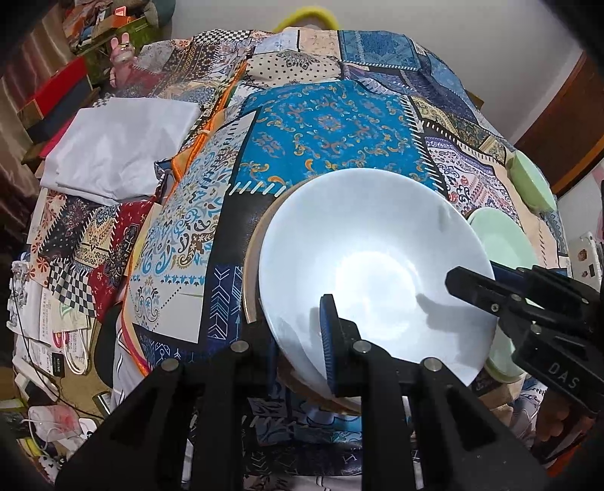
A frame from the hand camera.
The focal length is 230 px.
Input: Depth reading at the white bowl at pixel <370, 264> in cm?
Output: 15.1 cm
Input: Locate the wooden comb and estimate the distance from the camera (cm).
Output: can't see any wooden comb
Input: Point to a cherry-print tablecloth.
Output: no cherry-print tablecloth in view
Input: distance from camera to the point at <456, 246> in cm?
Output: 13.4 cm
Input: Give the pixel coordinates of the patchwork tablecloth.
Output: <332, 128>
Input: Where in the image can you see the tan dish?
Output: <252, 264>
Input: For this image, is the camera closer to the point at <179, 363> or not, when compared with the point at <398, 165>? Write 1 for yes and 0 for no.
Output: 1
